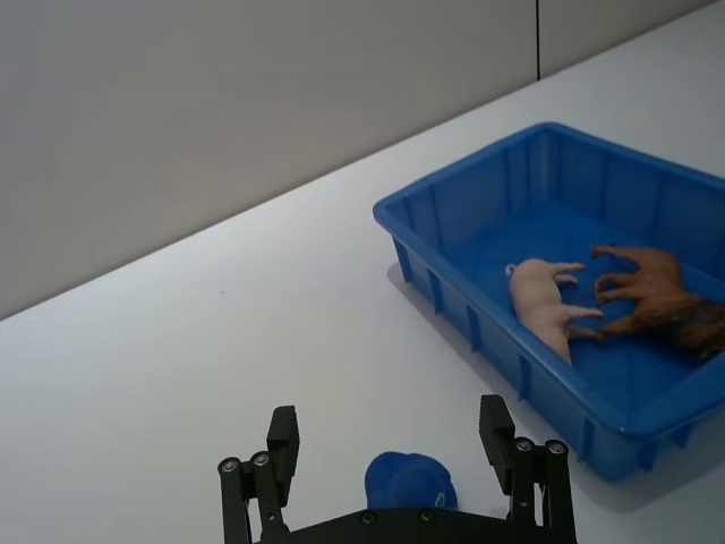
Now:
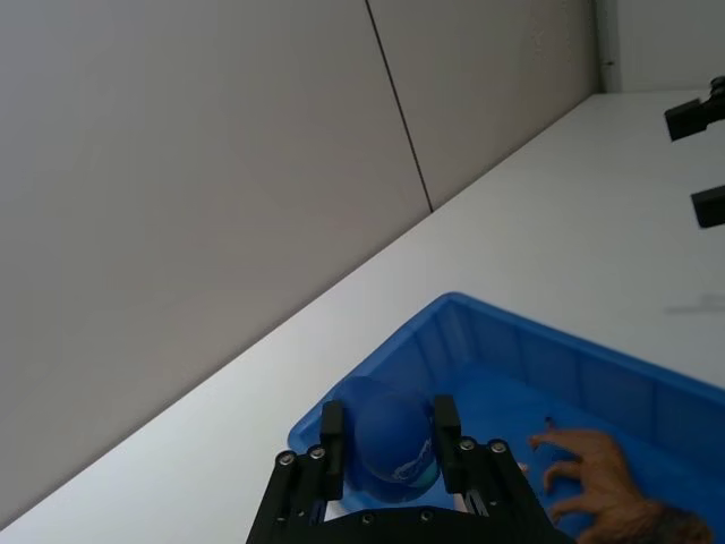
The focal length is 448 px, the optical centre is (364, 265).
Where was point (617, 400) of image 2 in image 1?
[689, 227]
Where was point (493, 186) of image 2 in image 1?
[611, 64]
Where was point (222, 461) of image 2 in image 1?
[304, 243]
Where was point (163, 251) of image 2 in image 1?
[281, 52]
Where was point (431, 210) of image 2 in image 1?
[538, 78]
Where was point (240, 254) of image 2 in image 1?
[347, 74]
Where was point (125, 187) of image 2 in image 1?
out of view
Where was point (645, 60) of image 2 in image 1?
out of view
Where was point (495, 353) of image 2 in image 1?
[576, 187]
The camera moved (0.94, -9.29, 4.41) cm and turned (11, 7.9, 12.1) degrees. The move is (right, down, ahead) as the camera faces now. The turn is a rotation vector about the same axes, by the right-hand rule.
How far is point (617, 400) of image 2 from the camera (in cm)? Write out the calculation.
Same point in image 1: (689, 227)
Lens distortion: small
Without the rotation = (689, 227) rotated by (-11, -7.9, -12.1) degrees = (595, 257)
Disparity in y = 257 - 400 = -143 px
Pixels from centre = 257 - 265 = -8 px
Depth = (focal length * move down - pixels from centre * move ahead) / disparity = (448 * (-9.29) - (-8) * 4.41) / (-143) = (-4161.92 - (-35.28)) / (-143) = -4126.64 / (-143) = 28.9 cm
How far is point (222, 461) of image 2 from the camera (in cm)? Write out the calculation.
Same point in image 1: (304, 243)
Lens distortion: small
Without the rotation = (304, 243) rotated by (-11, -7.9, -12.1) degrees = (245, 350)
Disparity in y = 350 - 461 = -111 px
Pixels from centre = 350 - 265 = 85 px
Depth = (focal length * move down - pixels from centre * move ahead) / disparity = (448 * (-9.29) - 85 * 4.41) / (-111) = (-4161.92 - 374.85) / (-111) = -4536.77 / (-111) = 40.9 cm
